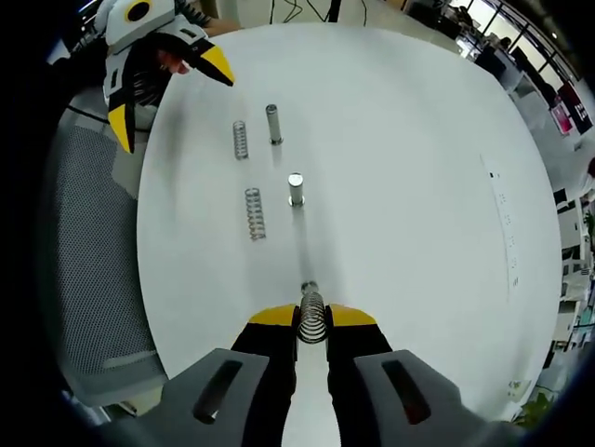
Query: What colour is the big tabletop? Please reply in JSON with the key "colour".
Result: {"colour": "white"}
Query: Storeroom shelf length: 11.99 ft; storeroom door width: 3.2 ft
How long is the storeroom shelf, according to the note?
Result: The storeroom shelf is 11.99 ft long.
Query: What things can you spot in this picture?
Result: I can see a white table with metal coil springs and small metal posts on it, two grippers with yellow tips, and a grey mesh chair.
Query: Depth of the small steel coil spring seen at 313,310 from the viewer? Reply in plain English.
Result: It's 12 cm away.
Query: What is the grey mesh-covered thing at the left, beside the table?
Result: It looks like a chair with grey mesh fabric.
